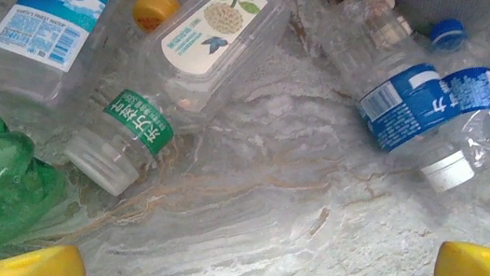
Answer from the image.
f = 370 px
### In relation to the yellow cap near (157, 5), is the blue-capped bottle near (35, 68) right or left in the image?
Left.

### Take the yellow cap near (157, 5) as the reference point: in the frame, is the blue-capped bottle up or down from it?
Down.

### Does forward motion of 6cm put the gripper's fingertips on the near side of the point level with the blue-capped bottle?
Yes.

